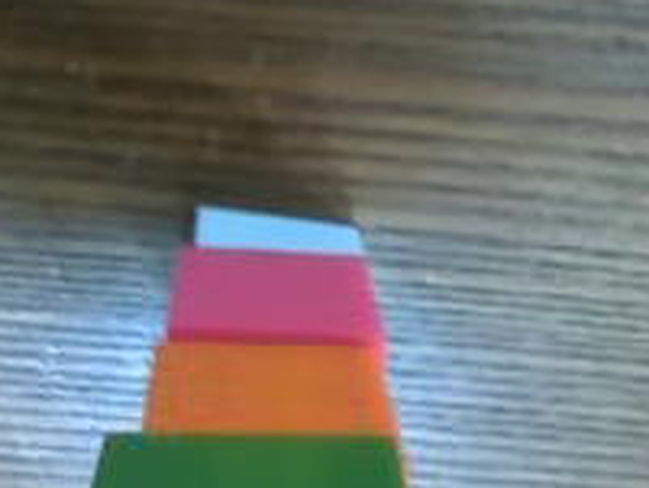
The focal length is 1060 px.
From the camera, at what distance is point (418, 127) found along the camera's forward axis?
170mm

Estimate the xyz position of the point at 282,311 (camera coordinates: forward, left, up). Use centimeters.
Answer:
(12.6, 0.5, -0.8)

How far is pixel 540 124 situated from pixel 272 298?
0.06 meters

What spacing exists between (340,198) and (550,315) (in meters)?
0.04

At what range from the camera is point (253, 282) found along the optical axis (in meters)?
0.13

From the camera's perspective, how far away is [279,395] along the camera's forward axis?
107 millimetres

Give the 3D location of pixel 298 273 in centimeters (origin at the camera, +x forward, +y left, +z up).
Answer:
(13.9, 0.4, -0.4)

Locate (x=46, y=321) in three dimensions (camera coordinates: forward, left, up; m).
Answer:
(0.174, 0.047, -0.013)

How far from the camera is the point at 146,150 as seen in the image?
0.17m

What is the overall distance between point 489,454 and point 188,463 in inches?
4.27

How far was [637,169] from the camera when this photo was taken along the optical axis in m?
0.17

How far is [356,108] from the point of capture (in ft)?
0.55

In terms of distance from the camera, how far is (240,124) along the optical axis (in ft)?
0.55

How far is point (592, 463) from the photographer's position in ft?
0.63

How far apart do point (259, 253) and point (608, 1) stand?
67mm

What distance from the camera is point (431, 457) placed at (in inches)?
7.45

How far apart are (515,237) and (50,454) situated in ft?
0.29

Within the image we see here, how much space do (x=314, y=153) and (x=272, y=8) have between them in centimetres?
2.3
